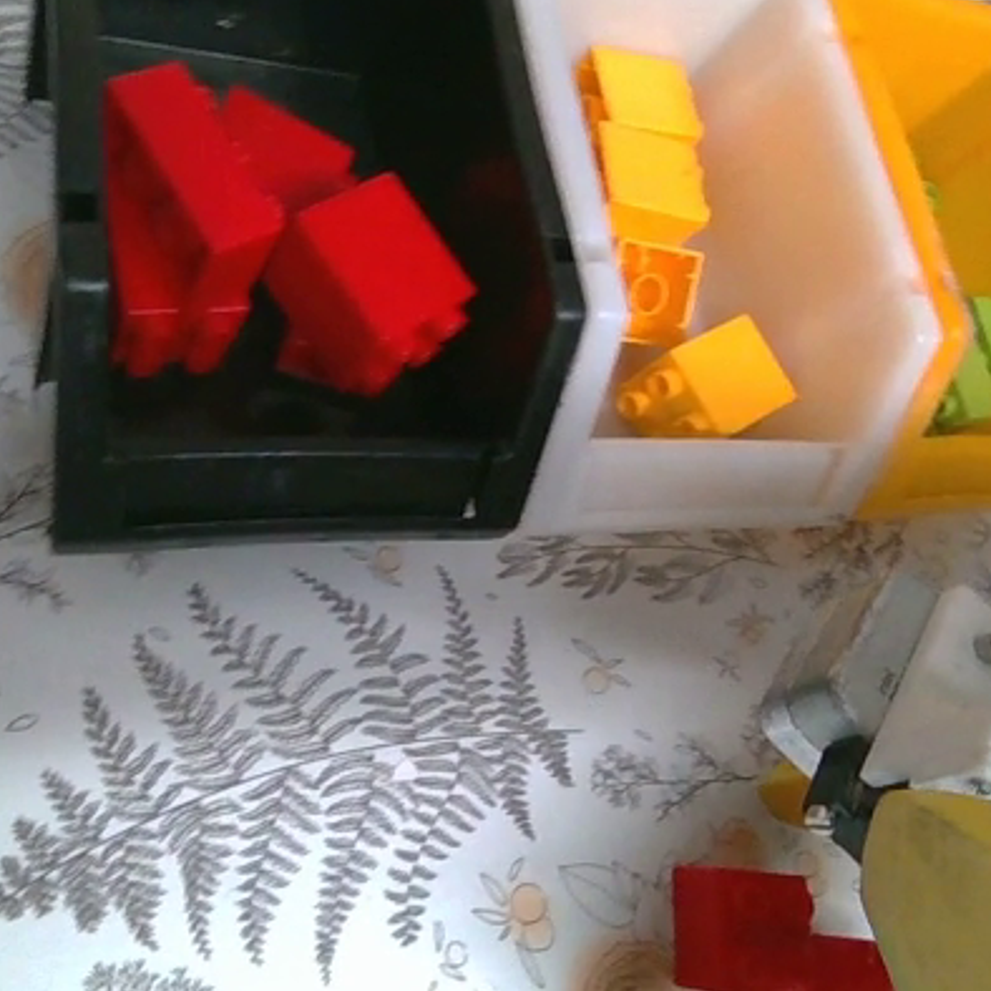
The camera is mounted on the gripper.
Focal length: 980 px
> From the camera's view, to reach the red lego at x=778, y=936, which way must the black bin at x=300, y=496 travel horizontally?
Right
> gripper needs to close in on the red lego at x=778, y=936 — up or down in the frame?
Down
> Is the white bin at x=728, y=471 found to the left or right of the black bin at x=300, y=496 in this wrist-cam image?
Right
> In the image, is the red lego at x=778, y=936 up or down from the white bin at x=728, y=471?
Down
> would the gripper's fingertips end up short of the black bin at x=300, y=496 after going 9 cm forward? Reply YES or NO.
YES
